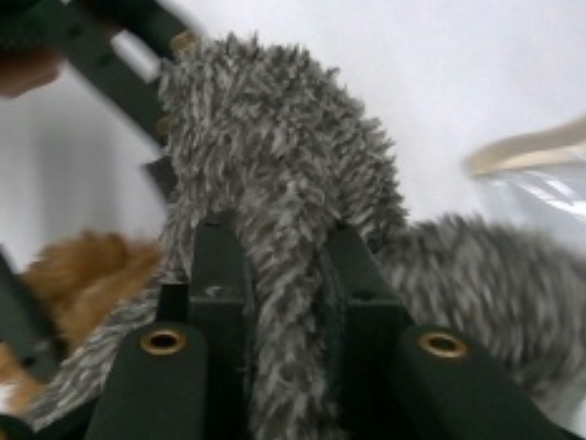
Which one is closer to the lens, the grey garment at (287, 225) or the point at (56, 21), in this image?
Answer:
the grey garment at (287, 225)
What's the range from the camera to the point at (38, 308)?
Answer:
13.8 cm
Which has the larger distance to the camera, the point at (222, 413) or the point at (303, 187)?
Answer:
the point at (303, 187)
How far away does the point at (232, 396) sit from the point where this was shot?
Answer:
7.5 cm
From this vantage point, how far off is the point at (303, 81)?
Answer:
12.5 cm
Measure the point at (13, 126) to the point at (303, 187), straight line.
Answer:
21.6 cm
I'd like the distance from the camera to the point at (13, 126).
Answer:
25.5 cm
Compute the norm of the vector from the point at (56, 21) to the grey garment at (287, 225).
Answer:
8.8 cm
